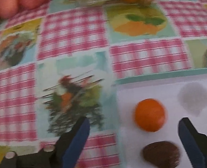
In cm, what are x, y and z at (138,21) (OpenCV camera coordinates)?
(5.9, -11.1, 24.0)

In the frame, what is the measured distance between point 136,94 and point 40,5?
307 millimetres

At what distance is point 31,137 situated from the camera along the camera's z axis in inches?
7.31

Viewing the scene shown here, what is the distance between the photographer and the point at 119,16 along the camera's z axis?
0.819ft

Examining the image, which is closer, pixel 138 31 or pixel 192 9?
pixel 138 31

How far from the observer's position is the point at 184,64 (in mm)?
202

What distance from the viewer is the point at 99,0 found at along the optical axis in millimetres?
232

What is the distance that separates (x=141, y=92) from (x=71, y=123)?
102 mm

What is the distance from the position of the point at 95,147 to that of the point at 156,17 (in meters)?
0.241

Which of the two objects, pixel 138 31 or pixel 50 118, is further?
pixel 138 31

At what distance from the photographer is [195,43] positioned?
211 mm

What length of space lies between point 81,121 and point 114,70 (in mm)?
121

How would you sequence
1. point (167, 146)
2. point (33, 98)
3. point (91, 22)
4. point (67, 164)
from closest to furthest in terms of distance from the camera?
point (67, 164)
point (167, 146)
point (33, 98)
point (91, 22)

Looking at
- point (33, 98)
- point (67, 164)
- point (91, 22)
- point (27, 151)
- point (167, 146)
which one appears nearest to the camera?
point (67, 164)

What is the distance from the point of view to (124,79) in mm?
174

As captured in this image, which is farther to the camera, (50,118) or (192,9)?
(192,9)

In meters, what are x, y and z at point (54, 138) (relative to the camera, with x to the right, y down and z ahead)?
(-0.068, 0.073, 0.182)

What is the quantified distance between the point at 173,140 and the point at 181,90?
0.071 metres

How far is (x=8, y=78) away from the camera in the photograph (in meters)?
0.225

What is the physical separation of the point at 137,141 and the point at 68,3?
30.3 cm

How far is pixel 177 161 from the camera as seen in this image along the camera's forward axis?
12.7cm

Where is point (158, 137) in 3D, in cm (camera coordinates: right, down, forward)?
(6.5, 6.8, 16.7)

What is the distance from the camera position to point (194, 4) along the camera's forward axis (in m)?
0.265
